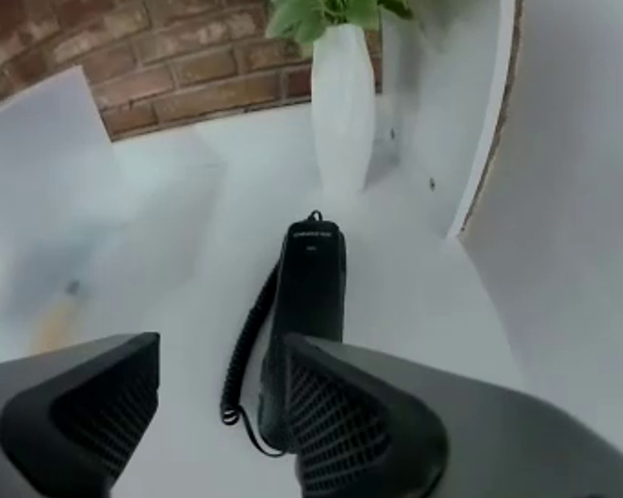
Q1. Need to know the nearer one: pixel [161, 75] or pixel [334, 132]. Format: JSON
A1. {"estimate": "pixel [334, 132]"}

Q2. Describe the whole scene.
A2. A black corded telephone lies on a white surface, with a white vase holding green leaves standing just beyond it. Brickwork runs along the back, and white panels rise at the sides. Two dark, textured gripper jaws reach in from the bottom of the view, and a blurry yellowish object is on the left.

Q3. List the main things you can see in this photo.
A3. Corded phone, vase, green leaves, bricks, white surfaces, gripper jaws

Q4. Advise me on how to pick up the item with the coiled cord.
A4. Grip the black handset across its narrow body and lift it gently, keeping the coiled cord clear of the jaws so it doesn't snag.

